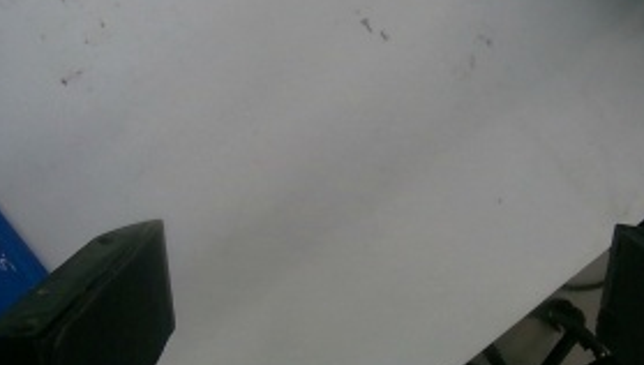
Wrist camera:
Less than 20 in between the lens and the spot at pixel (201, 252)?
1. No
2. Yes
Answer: 2
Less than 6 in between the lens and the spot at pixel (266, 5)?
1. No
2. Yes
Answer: 1
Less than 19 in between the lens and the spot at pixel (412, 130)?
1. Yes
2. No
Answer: 1
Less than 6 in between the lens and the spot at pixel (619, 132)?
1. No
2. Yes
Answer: 1
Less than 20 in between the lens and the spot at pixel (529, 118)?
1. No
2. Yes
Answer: 2
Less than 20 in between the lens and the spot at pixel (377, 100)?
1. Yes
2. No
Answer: 1
